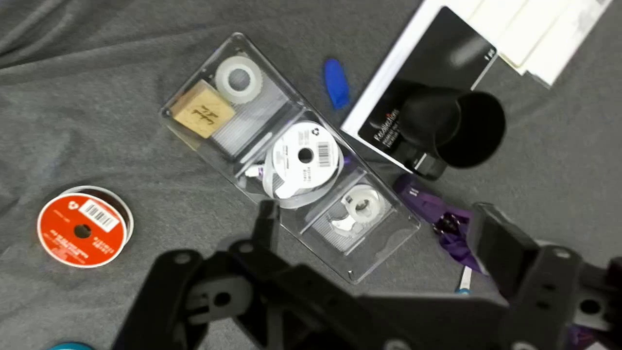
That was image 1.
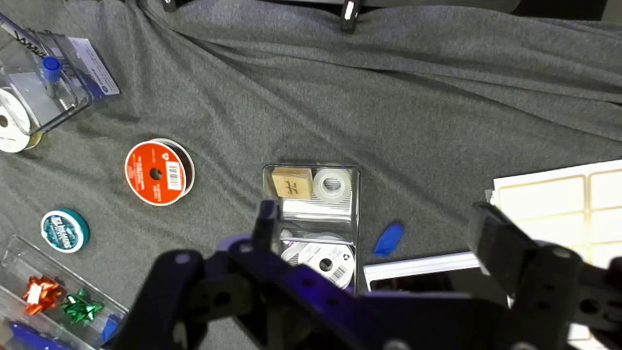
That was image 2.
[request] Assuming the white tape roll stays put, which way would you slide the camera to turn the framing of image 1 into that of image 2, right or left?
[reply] Left
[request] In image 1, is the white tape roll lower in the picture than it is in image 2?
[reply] No
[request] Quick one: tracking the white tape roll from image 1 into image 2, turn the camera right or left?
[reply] Right
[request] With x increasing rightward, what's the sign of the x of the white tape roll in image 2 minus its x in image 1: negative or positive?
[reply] Positive
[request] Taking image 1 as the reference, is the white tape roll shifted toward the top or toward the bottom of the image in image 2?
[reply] Toward the bottom
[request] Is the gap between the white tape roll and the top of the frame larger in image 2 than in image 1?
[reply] Yes
